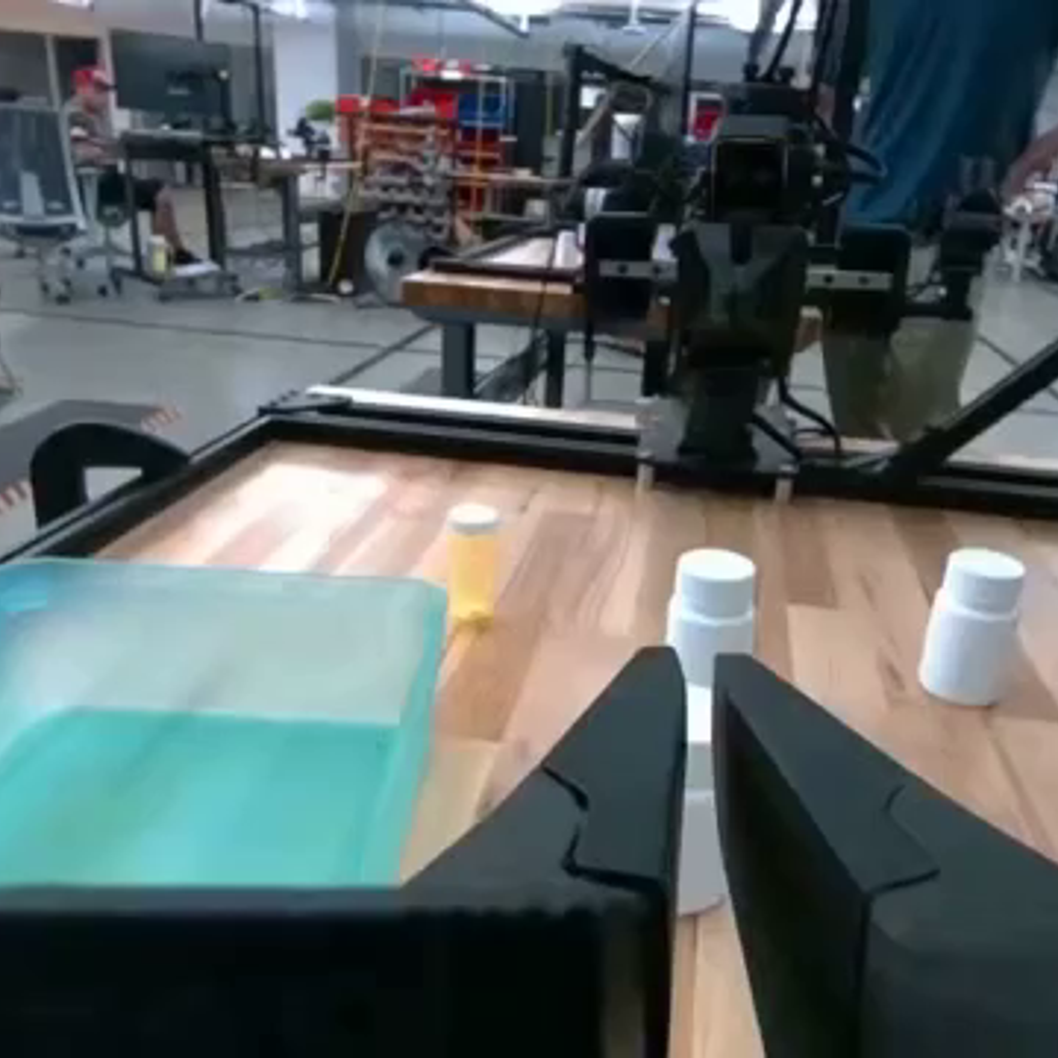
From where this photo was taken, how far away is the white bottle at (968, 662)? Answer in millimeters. The white bottle at (968, 662) appears at a camera distance of 470 millimeters.
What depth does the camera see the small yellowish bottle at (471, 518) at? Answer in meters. The small yellowish bottle at (471, 518) appears at a camera distance of 0.536 meters.
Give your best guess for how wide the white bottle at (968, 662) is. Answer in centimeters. The real-world width of the white bottle at (968, 662) is close to 4.0 centimeters.
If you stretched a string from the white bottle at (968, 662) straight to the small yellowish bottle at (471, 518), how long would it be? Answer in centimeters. The distance of the white bottle at (968, 662) from the small yellowish bottle at (471, 518) is about 27.4 centimeters.
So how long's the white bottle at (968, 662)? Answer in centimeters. The longest side of the white bottle at (968, 662) is approximately 7.9 centimeters.
